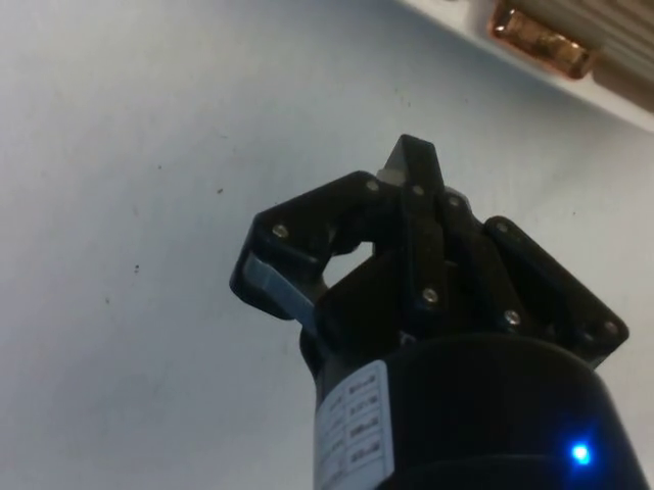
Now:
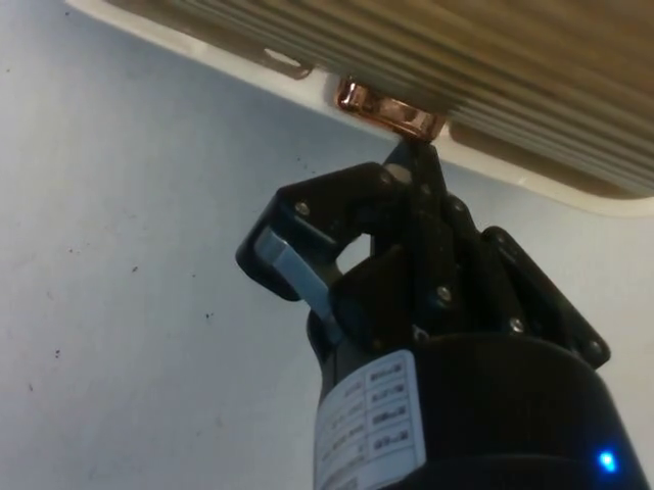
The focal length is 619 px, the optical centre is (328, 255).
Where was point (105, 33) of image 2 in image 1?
out of view
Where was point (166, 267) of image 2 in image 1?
[250, 193]
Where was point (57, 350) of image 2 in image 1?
[137, 265]
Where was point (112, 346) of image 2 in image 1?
[190, 267]
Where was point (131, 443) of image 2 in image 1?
[198, 362]
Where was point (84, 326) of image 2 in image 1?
[165, 244]
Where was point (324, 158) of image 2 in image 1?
[422, 92]
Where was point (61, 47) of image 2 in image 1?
out of view
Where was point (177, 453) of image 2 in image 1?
[241, 376]
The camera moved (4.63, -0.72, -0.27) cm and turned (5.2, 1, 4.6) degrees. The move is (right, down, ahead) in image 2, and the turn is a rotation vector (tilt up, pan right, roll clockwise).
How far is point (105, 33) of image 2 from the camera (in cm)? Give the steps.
Same point in image 1: out of view, so can't triangulate
Estimated depth ≈ 34.6 cm
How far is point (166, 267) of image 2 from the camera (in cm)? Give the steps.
Same point in image 1: (250, 193)
Lens distortion: small
Corrected for the turn = (250, 193) rotated by (-5.2, -1, -4.6) degrees = (237, 256)
Shift in x = 237 − 166 = 71 px
Pixels from centre = 237 − 328 = -91 px
Depth = (focal length × move right − pixels from centre × move ahead) / shift = (619 × 4.63 − (-91) × (-0.27)) / 71 = (2865.97 − 24.57) / 71 = 2841.4 / 71 = 40.0 cm
